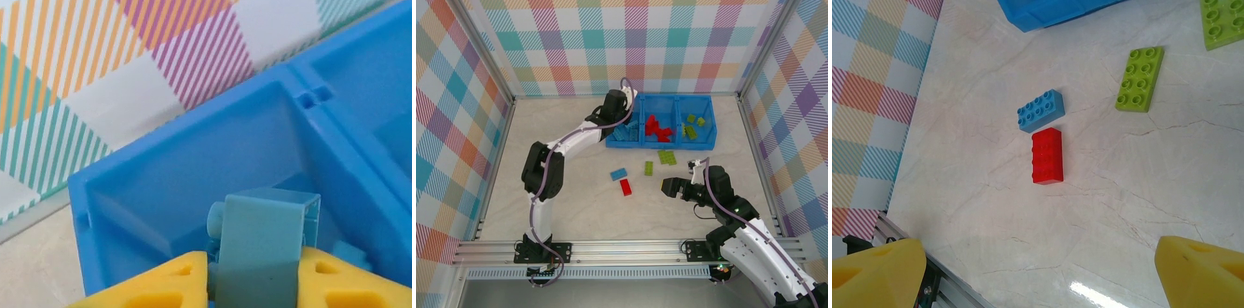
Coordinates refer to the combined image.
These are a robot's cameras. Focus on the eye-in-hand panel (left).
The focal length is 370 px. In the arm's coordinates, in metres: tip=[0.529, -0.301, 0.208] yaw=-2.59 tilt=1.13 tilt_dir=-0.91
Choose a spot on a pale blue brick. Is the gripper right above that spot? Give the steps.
Pale blue brick: pixel (264, 231)
Going straight down, the gripper lands at: (252, 272)
Offset right in the picture: about 0.006 m
Offset up in the picture: about 0.004 m
Picture right, in the arm's axes = (cos(yaw), sin(yaw)) = (cos(-2.59), sin(-2.59)) = (-0.852, -0.524)
Picture up, in the arm's axes = (-sin(yaw), cos(yaw)) = (0.524, -0.852)
Move = offset right * picture right + offset up * picture up = 0.006 * (-0.852, -0.524) + 0.004 * (0.524, -0.852) = (-0.003, -0.007) m
Target = tip + move = (0.529, -0.301) + (-0.003, -0.007) = (0.526, -0.308) m
Distance to move = sqrt((-0.003)^2 + (-0.007)^2) = 0.008 m
Lined up (within 0.02 m)? 0.008 < 0.02, so yes
